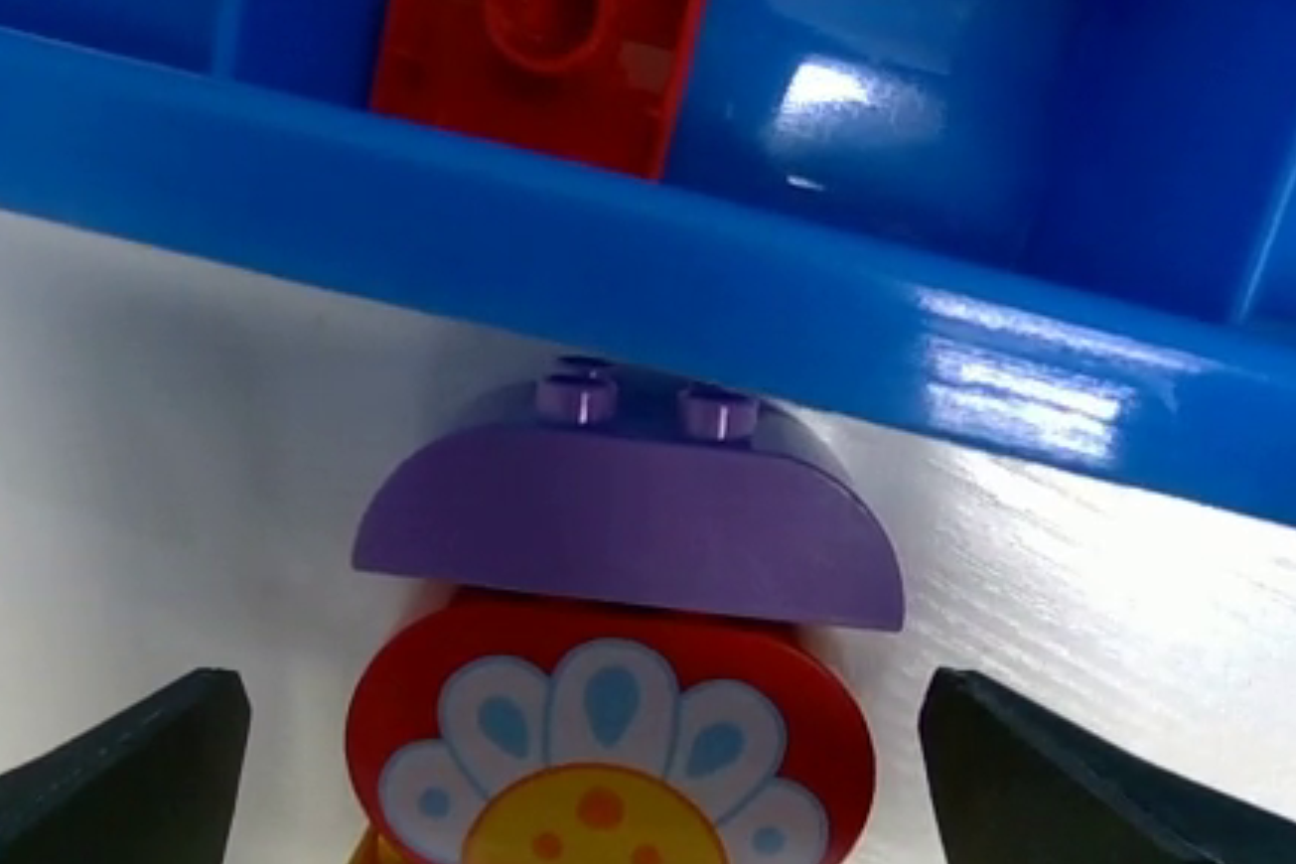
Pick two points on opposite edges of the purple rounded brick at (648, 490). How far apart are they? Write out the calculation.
Real size ≈ 5.3 cm
Opposite edges: (404, 462), (875, 517)
Apparent size = √((875 - 404)² + (517 - 462)²) = 474 px
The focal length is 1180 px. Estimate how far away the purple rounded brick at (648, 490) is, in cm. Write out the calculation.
Depth = focal length · real size / apparent size = 1180 · 5.3 / 474 = 13.2 cm
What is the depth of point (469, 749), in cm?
13.9
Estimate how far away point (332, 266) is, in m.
0.072
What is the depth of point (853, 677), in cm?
16.7
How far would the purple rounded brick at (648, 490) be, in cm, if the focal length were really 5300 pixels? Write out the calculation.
Depth = focal length · real size / apparent size = 5300 · 5.3 / 474 = 59.3 cm
